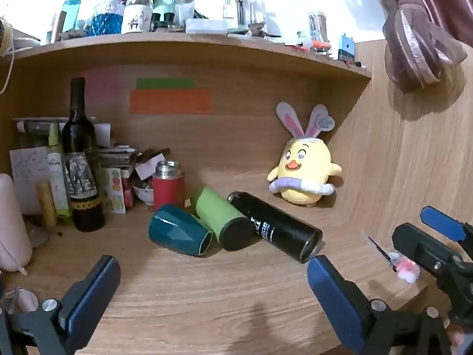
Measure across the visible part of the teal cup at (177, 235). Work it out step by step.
True span: about 6.5 cm
Edges: (170, 249), (190, 214)
Apparent span = sqrt((190 - 170)^2 + (249 - 214)^2) = 40 px
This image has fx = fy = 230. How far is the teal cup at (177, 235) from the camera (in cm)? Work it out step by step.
Distance = focal length * true span / apparent span = 230 * 6.5 / 40 = 37.4 cm
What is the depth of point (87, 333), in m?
0.062
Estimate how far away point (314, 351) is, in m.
0.190
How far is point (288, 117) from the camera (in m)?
0.560
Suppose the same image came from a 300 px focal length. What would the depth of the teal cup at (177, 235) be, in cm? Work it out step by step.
Distance = focal length * true span / apparent span = 300 * 6.5 / 40 = 48.8 cm
